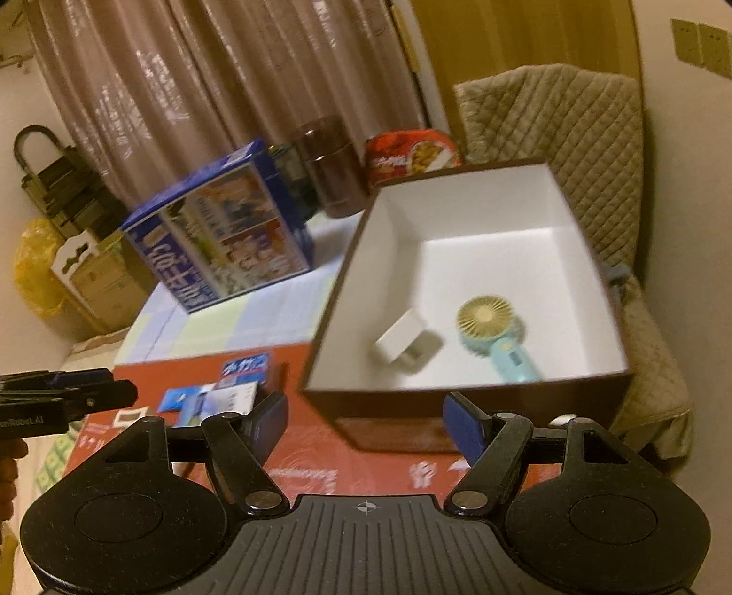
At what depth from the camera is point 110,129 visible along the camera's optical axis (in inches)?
54.85

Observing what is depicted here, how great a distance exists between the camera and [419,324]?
368mm

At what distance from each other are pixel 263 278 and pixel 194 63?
1339mm

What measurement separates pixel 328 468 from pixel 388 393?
151 mm

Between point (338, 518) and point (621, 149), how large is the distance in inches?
32.34

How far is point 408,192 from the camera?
48.4cm

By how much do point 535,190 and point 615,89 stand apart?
1.274ft

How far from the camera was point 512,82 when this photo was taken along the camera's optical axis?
0.543 m

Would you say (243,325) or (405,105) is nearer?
(243,325)

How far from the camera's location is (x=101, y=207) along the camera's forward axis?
1.652m

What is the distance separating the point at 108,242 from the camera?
127.5 cm

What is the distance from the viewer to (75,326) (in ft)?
4.566

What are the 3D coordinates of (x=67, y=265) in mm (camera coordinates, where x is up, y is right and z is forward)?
(171, -1407, 1220)

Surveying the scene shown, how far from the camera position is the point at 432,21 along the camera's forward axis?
513mm

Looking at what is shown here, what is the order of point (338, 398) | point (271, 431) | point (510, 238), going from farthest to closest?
point (510, 238), point (338, 398), point (271, 431)

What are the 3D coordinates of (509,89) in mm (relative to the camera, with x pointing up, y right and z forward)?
(401, 271, 550)

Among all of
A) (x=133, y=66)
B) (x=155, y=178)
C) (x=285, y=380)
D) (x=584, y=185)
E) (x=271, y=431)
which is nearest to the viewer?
(x=271, y=431)

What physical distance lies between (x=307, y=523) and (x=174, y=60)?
1840 millimetres

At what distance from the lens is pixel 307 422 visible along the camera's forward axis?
0.374 metres

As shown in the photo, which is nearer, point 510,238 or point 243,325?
point 510,238

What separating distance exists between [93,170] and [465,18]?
86.26 inches

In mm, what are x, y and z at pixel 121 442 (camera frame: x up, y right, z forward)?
(-34, -60, 65)

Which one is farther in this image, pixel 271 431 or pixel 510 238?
pixel 510 238
